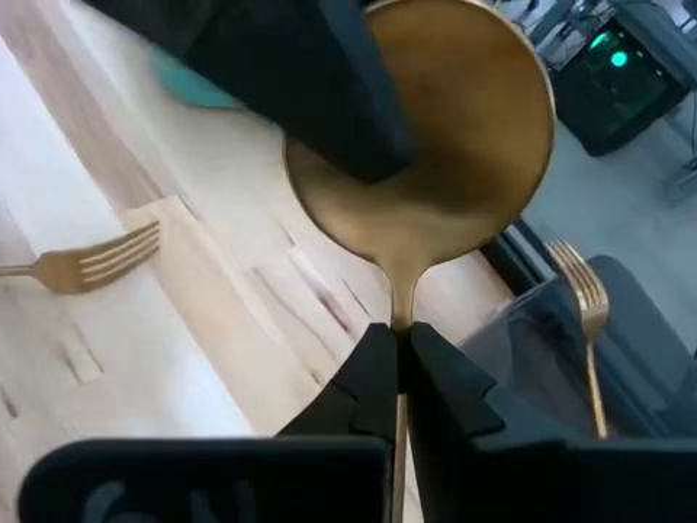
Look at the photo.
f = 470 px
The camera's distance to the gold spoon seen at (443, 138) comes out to 95 millimetres.
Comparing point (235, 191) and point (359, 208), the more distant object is point (235, 191).
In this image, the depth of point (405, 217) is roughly 99 millimetres.
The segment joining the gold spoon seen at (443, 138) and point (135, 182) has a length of 234 millimetres.
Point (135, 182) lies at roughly 278 millimetres from the camera.
